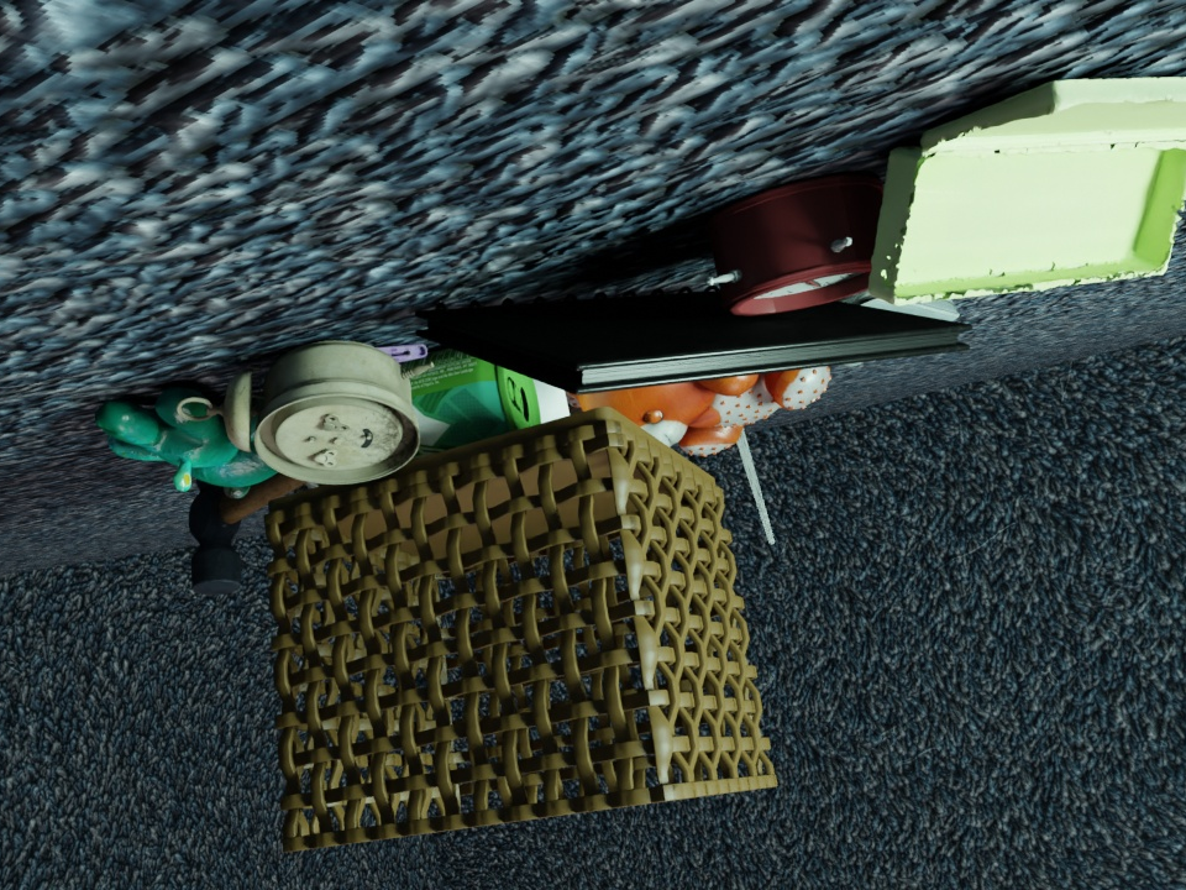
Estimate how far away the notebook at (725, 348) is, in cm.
57.9
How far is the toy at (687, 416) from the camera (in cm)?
84.8
